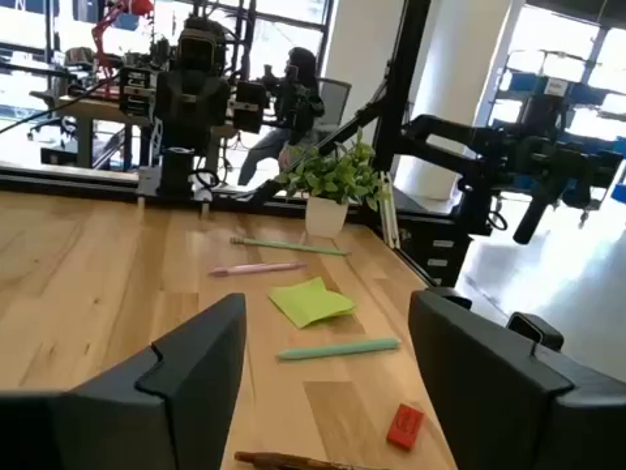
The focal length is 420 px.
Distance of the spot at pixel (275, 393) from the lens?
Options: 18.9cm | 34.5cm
34.5cm
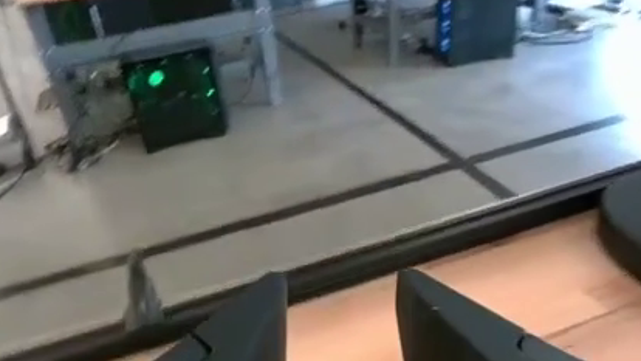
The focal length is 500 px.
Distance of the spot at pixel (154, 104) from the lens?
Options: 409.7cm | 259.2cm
259.2cm
